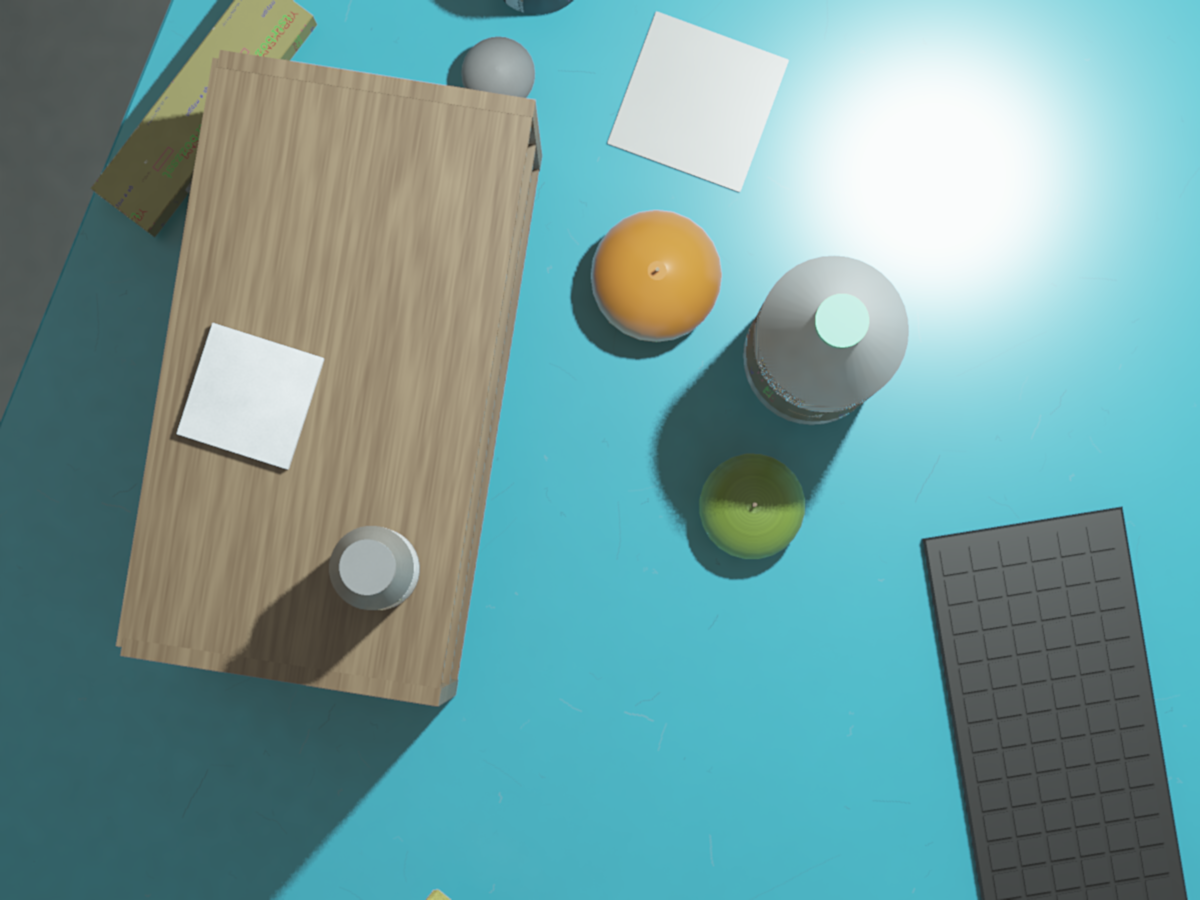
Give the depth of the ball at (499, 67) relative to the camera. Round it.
about 2.4 m
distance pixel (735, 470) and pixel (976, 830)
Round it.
about 0.3 m
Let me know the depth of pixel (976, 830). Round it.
about 2.4 m
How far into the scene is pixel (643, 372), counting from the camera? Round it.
about 2.5 m
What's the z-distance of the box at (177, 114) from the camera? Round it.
about 2.4 m
